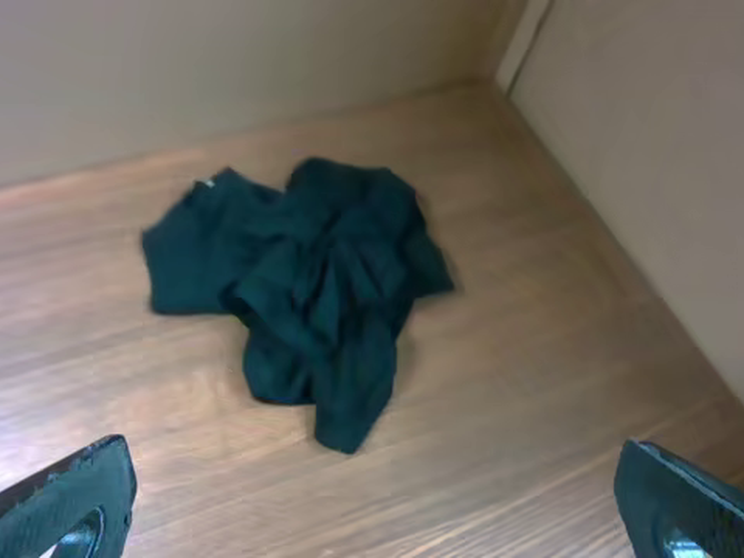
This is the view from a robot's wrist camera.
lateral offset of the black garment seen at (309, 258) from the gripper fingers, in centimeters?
7.5 to the left
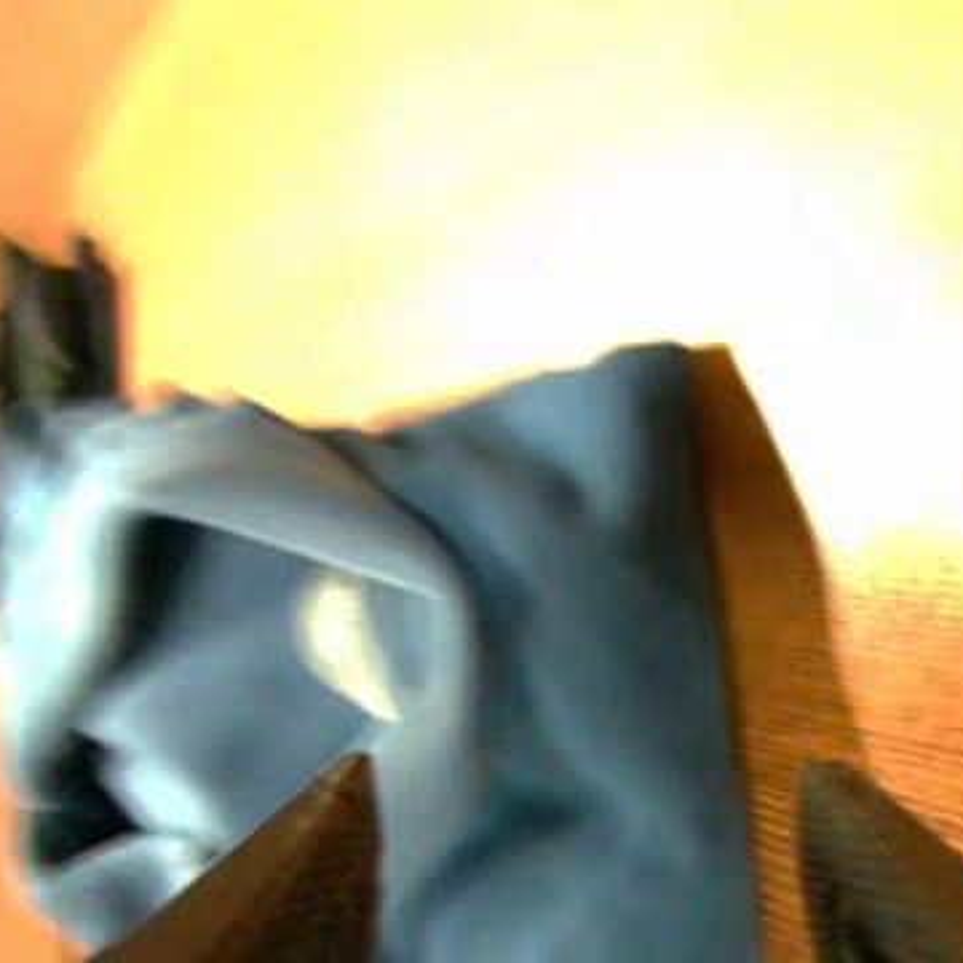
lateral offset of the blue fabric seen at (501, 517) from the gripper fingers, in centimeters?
2.0 to the left
